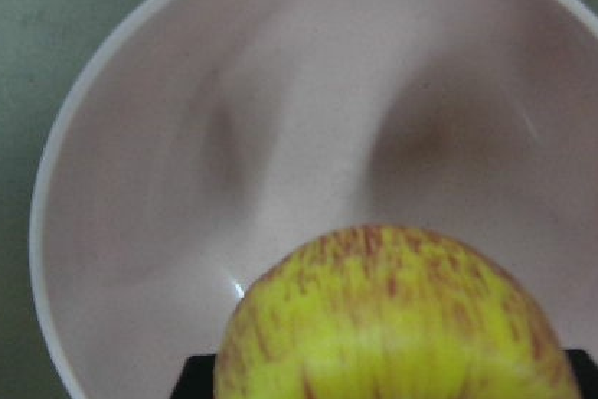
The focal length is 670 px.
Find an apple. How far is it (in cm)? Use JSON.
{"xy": [386, 356], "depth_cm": 12.1}
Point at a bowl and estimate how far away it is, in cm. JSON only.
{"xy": [335, 75], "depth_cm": 21.1}
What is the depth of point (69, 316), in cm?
16.2
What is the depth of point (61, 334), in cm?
15.7
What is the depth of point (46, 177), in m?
0.148
